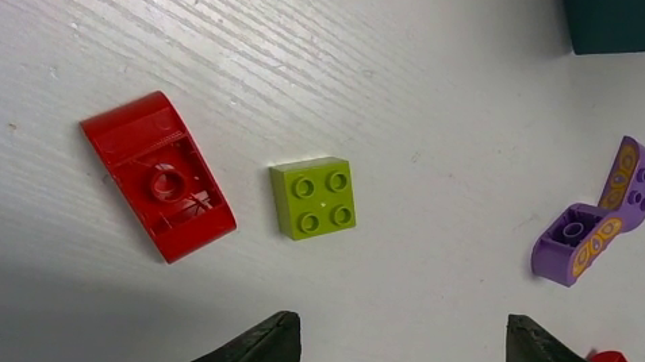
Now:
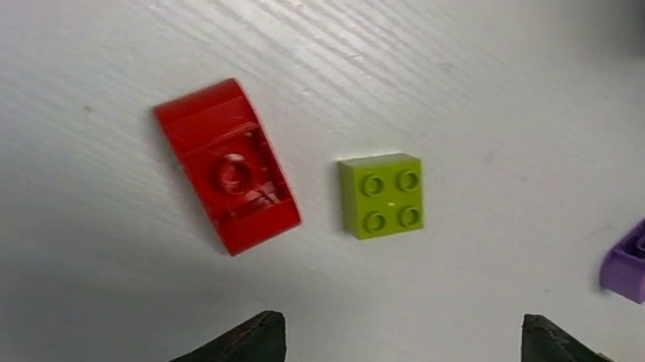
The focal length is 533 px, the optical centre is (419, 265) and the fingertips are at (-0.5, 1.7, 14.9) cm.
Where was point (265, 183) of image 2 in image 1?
[198, 191]
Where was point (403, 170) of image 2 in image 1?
[332, 172]
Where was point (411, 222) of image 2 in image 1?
[344, 220]
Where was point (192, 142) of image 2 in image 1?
[121, 153]
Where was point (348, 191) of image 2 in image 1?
[279, 194]
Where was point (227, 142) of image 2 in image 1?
[157, 152]
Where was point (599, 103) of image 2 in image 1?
[516, 101]
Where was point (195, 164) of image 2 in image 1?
[126, 175]
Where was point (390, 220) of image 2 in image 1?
[323, 220]
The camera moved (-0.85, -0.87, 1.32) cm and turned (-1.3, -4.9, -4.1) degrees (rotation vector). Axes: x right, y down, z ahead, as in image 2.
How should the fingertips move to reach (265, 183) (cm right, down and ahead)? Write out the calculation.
Same point in image 1: (198, 191)
Lens distortion: small
With the camera's turn undone = (198, 191) rotated by (1.3, 4.9, 4.1) degrees = (255, 167)
Disparity in y = 167 − 183 = -16 px
Pixels from centre = 167 − 265 = -98 px
Depth = (focal length × move down − pixels from centre × move ahead) / disparity = (533 × (-0.87) − (-98) × 1.32) / (-16) = (-463.71 − (-129.36)) / (-16) = -334.35 / (-16) = 20.9 cm
Right of the camera = (x − centre x) × depth / focal length = (265 − 419) × 20.9 / 533 = -6.0 cm
Down from the camera = (y − centre y) × depth / focal length = (183 − 265) × 20.9 / 533 = -3.2 cm
From the fingertips = (right, down, depth) − fingertips = (-6.0, -3.2, 20.9) − (-0.5, 1.7, 14.9) = (-5.5, -4.9, 6.0) cm
Would the fingertips close on that exact spot? no
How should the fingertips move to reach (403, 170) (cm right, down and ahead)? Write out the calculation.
Same point in image 1: (332, 172)
Lens distortion: small
With the camera's turn undone = (332, 172) rotated by (1.3, 4.9, 4.1) degrees = (385, 156)
Disparity in x = 385 − 403 = -18 px
Pixels from centre = 385 − 419 = -34 px
Depth = (focal length × move right − pixels from centre × move ahead) / disparity = (533 × (-0.85) − (-34) × 1.32) / (-18) = (-453.05 − (-44.88)) / (-18) = -408.17 / (-18) = 22.7 cm
Right of the camera = (x − centre x) × depth / focal length = (403 − 419) × 22.7 / 533 = -0.7 cm
Down from the camera = (y − centre y) × depth / focal length = (170 − 265) × 22.7 / 533 = -4.0 cm
From the fingertips = (right, down, depth) − fingertips = (-0.7, -4.0, 22.7) − (-0.5, 1.7, 14.9) = (-0.2, -5.7, 7.8) cm
Would the fingertips close on that exact spot? no
